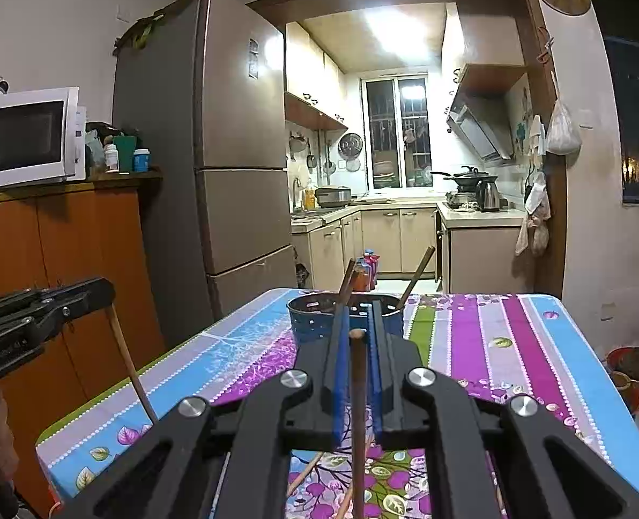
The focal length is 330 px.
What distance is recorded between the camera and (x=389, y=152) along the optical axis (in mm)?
3557

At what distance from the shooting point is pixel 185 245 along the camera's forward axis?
1091mm

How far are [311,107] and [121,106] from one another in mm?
1608

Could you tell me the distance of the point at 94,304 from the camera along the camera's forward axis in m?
0.17

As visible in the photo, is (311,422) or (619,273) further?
(619,273)

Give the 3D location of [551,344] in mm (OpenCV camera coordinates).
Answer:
(402, 160, 461)

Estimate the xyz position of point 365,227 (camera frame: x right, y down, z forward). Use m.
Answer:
(0.465, -0.320, 3.280)

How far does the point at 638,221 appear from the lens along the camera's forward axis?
1.07 m

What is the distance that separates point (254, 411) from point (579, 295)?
1777 mm

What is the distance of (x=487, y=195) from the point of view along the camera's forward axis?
6.300 ft

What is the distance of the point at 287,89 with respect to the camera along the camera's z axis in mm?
1945

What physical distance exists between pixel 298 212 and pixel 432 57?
215.5 cm

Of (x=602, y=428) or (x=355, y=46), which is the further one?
(x=355, y=46)

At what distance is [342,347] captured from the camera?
0.10m

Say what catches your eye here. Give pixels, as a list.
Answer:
- lighter chopstick [358, 438]

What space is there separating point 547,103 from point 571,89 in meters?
0.15

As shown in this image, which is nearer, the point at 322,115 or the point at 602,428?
the point at 602,428

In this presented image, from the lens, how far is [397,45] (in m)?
2.57
